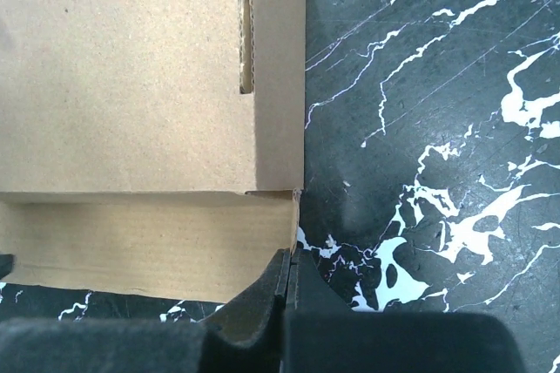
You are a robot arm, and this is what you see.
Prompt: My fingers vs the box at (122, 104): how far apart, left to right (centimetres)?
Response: 5.5 left

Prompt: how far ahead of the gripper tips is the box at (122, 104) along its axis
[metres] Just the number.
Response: 0.027

